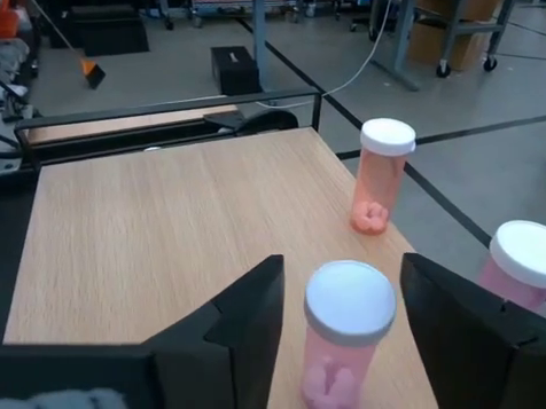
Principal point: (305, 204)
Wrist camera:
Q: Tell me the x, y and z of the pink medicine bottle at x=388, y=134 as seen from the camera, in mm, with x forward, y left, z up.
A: (181, -40, 34)
